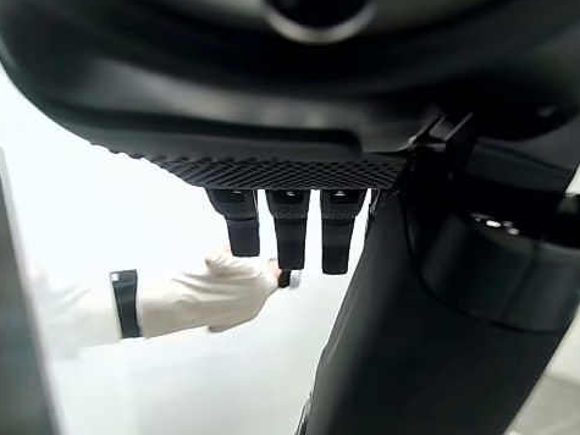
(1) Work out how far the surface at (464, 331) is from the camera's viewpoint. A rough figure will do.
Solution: around 0.06 m
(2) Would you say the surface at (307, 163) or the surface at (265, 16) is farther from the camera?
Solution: the surface at (307, 163)
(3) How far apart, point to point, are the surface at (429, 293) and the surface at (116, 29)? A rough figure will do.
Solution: around 0.06 m
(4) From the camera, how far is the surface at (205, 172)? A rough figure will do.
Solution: around 0.08 m
